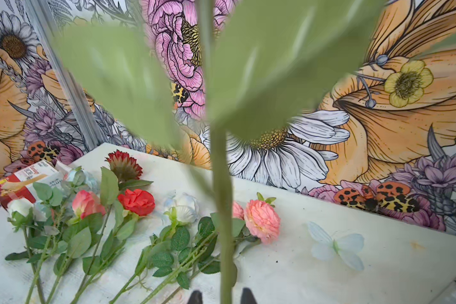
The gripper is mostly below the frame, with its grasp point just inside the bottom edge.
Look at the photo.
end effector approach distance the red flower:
32.8 cm.
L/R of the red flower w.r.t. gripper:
Left.
